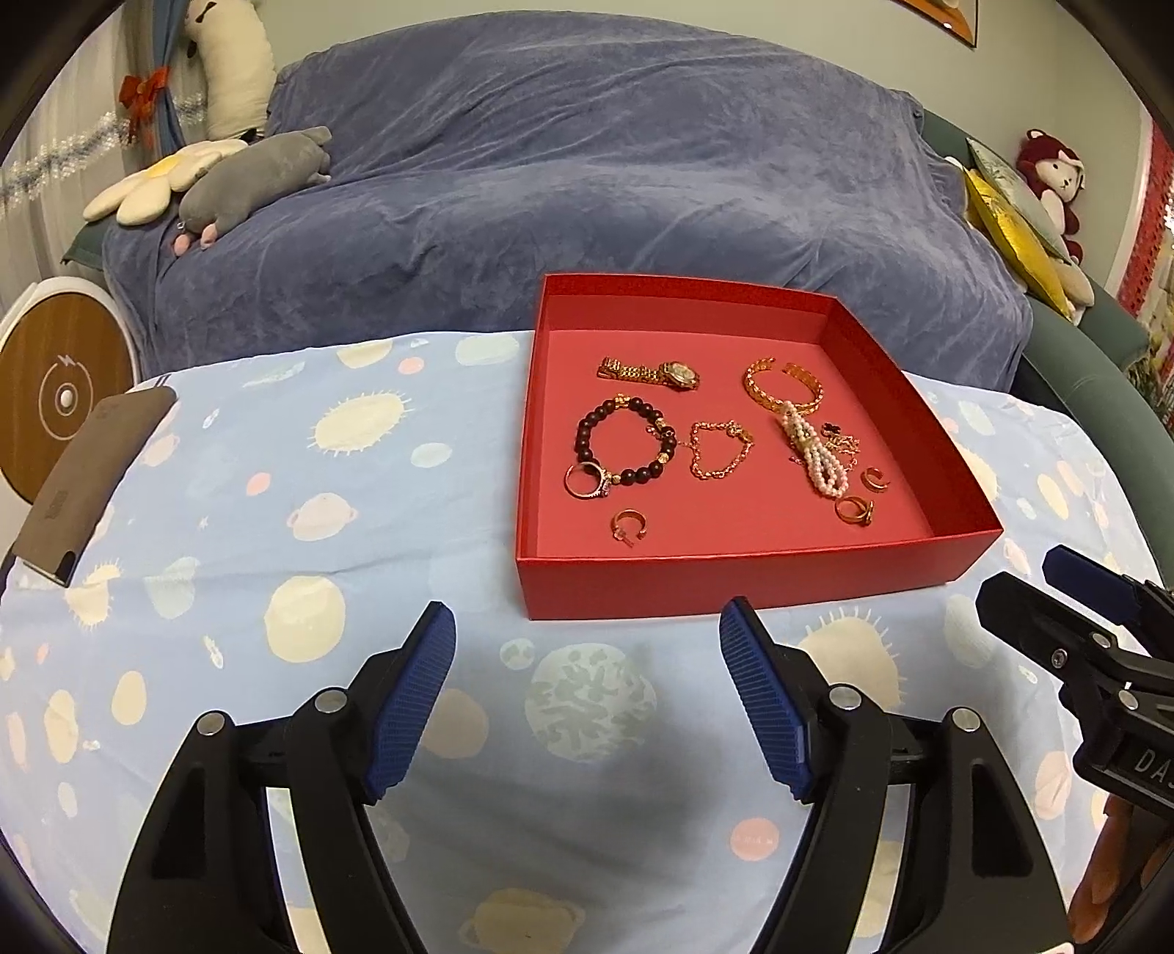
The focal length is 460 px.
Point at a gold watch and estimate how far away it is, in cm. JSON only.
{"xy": [650, 371], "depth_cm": 30.1}
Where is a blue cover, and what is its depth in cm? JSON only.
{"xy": [573, 184], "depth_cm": 66.1}
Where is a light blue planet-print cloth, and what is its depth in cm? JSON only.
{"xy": [331, 558], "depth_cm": 19.9}
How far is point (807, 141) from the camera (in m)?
0.815
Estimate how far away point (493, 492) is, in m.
0.231
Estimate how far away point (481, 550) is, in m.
0.209
